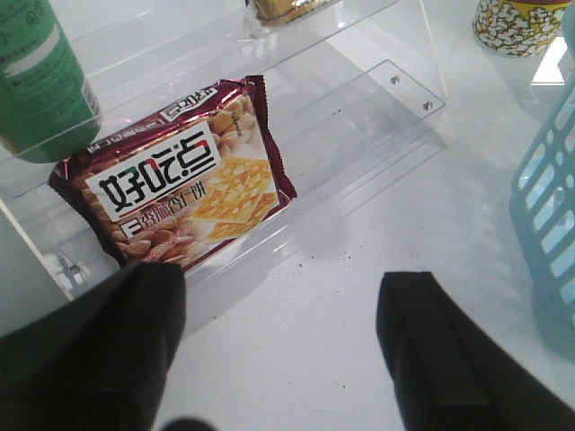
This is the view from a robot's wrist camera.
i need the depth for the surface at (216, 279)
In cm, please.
~35.2 centimeters
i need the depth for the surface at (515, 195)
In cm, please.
~37.8 centimeters
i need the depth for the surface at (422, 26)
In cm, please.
~52.4 centimeters
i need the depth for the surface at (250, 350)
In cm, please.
~32.3 centimeters
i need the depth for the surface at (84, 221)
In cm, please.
~38.1 centimeters
